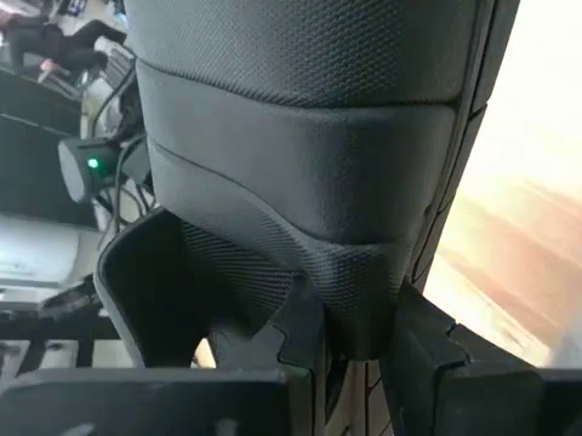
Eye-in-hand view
Give the 3D distance separating the point at [237, 280] and the point at [371, 87]. Measure in mm. Just the number. 77
Judging from the image, how far is the point at [433, 276] from the point at [6, 161] in mm? Just the number. 4168
Next: depth of the point at [6, 161] minus depth of the point at [352, 326]. Measure in mm. Just the number. 3500
For my depth test, please say which of the point at [371, 87] and the point at [237, 280] is the farther object. point at [237, 280]
What's the range from the camera to the point at [566, 350] in mm? Just the number. 325
I want to know how far the point at [433, 276] is from the camera. Measure in mm. Just the number. 432
